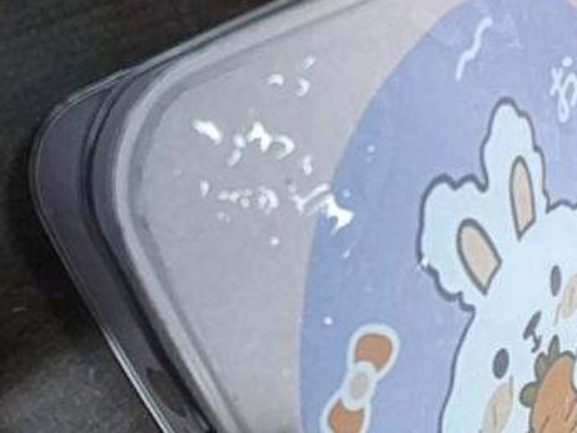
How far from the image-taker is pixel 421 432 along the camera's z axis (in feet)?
0.39

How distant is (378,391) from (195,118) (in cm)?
6.6

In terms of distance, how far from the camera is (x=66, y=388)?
0.12m

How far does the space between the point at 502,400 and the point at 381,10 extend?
105mm

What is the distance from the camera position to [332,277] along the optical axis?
98 millimetres

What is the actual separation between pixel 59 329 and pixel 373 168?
0.08 m

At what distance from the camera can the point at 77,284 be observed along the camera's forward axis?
11.6 cm

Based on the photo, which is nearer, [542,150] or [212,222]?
[212,222]

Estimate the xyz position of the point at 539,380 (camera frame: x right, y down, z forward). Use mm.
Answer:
(73, 48, 151)

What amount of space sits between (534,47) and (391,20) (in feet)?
0.17

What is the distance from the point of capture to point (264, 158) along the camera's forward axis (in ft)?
0.28

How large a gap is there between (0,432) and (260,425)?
7.0 centimetres

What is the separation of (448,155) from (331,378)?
0.05 meters

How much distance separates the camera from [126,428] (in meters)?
0.14

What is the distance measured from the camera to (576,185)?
0.492 ft

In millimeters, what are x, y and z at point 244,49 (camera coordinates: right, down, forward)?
(-7, -25, 82)

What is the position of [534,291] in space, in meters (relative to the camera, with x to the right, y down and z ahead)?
(0.066, 0.021, 0.142)

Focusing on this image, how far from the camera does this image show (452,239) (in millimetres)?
118

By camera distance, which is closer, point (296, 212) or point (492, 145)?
point (296, 212)

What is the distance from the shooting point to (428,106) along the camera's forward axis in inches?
4.26

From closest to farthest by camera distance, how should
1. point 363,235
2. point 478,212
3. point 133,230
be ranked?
point 133,230, point 363,235, point 478,212

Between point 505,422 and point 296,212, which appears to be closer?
point 296,212

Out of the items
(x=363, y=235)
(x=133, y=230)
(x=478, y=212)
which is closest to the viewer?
(x=133, y=230)
